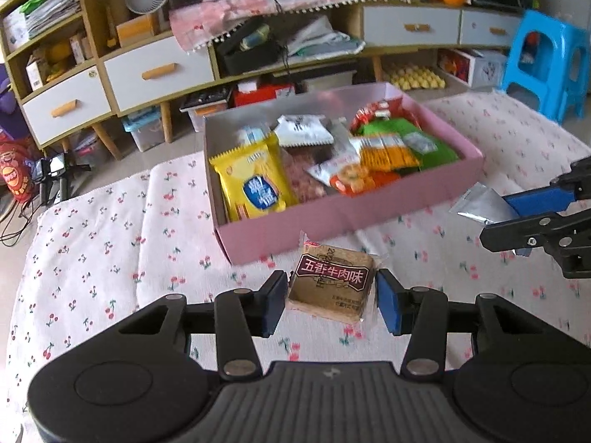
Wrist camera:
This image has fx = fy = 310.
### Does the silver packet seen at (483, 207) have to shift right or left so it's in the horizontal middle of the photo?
left

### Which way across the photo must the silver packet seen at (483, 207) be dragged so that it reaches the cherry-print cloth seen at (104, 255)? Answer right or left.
left

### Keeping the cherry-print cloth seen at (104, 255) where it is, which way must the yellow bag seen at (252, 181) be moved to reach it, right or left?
left

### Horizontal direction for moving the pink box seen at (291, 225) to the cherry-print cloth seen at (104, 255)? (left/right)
left

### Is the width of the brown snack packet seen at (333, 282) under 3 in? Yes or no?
yes

